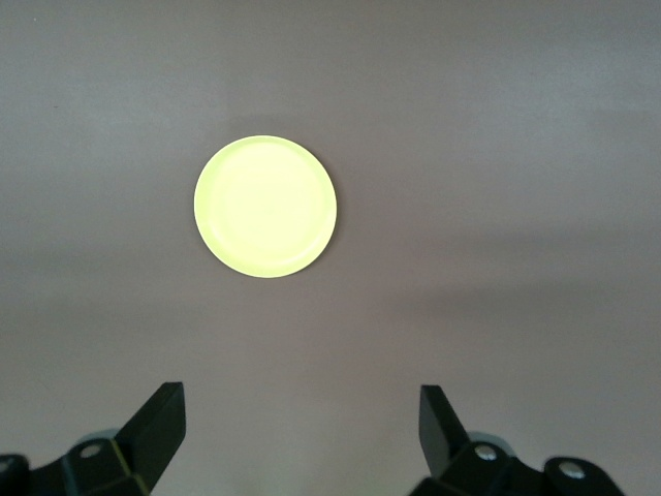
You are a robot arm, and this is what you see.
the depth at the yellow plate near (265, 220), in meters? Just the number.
0.531
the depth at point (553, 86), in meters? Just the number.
0.499
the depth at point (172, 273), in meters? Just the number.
0.553
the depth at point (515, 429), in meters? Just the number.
0.603
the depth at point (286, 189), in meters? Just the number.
0.522
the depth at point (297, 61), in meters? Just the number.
0.495
